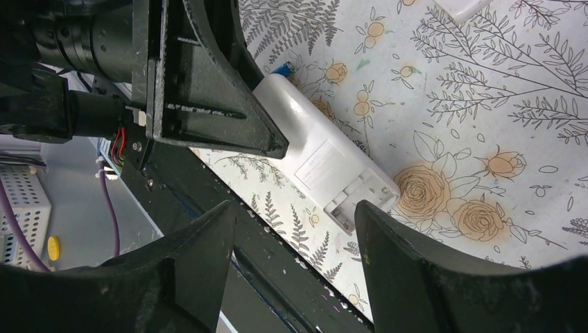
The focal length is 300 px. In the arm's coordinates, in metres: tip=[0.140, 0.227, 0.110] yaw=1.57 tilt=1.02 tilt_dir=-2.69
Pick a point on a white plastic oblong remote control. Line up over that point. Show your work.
White plastic oblong remote control: at (327, 166)
Spot straight below the gripper: (373, 192)
Error right in the picture ~ -0.018 m
Error up in the picture ~ 0.020 m
Picture right, in the arm's axes = (cos(yaw), sin(yaw)) = (cos(1.57), sin(1.57)) = (0.001, 1.000)
Picture up, in the arm's axes = (-sin(yaw), cos(yaw)) = (-1.000, 0.001)
Move = error right * picture right + error up * picture up = -0.018 * (0.001, 1.000) + 0.020 * (-1.000, 0.001) = (-0.020, -0.018) m
Target = tip + move = (0.140, 0.227) + (-0.020, -0.018) = (0.120, 0.209) m
Length of the move = sqrt((-0.020)**2 + (-0.018)**2) = 0.027 m
Already lined up (within 0.02 m)? 0.027 >= 0.02, so no
